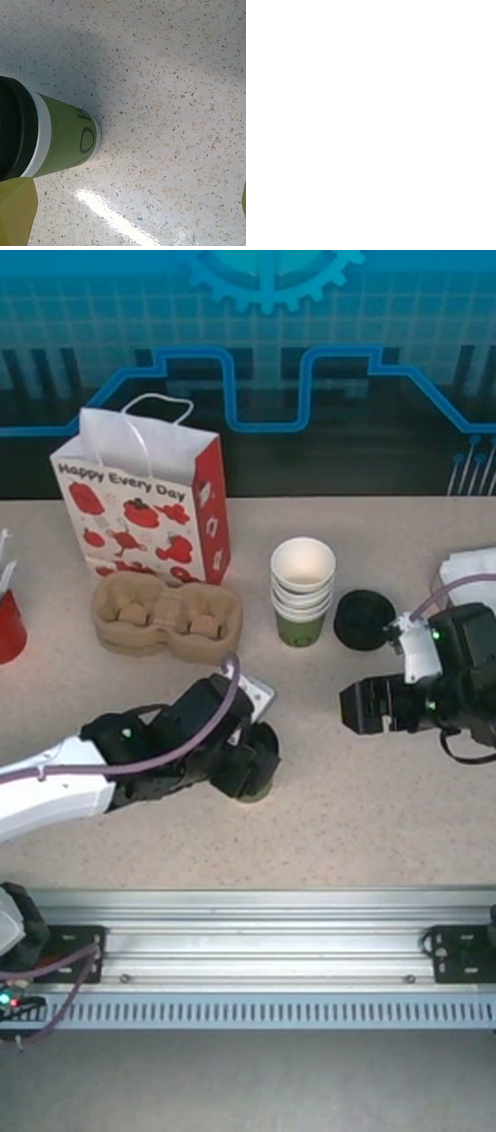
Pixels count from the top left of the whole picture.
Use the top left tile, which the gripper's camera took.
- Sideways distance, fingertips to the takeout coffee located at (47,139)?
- Left by 7 cm.
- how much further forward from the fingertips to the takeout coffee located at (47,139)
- Roughly 10 cm.
